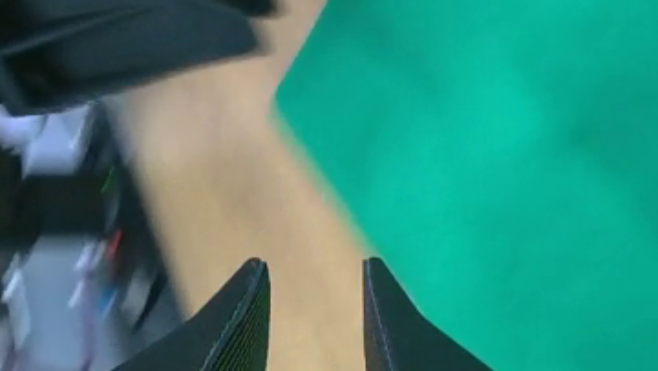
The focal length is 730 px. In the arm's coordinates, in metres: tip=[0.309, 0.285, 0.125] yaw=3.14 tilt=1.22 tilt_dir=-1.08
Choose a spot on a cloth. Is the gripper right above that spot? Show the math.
Cloth: pixel (629, 46)
Going straight down, the gripper lands at: (587, 262)
Error right in the picture ≈ 0.017 m
Error up in the picture ≈ 0.059 m
Picture right, in the arm's axes = (cos(yaw), sin(yaw)) = (cos(3.14), sin(3.14)) = (-1.000, 0.002)
Picture up, in the arm's axes = (-sin(yaw), cos(yaw)) = (-0.002, -1.000)
Move = error right × picture right + error up × picture up = 0.017 × (-1.000, 0.002) + 0.059 × (-0.002, -1.000) = (-0.017, -0.059) m
New position = tip + move = (0.309, 0.285) + (-0.017, -0.059) = (0.292, 0.226) m
Distance to move = √((-0.017)² + (-0.059)²) = 0.061 m
Lined up (within 0.02 m)? 0.061 ≥ 0.02, so no
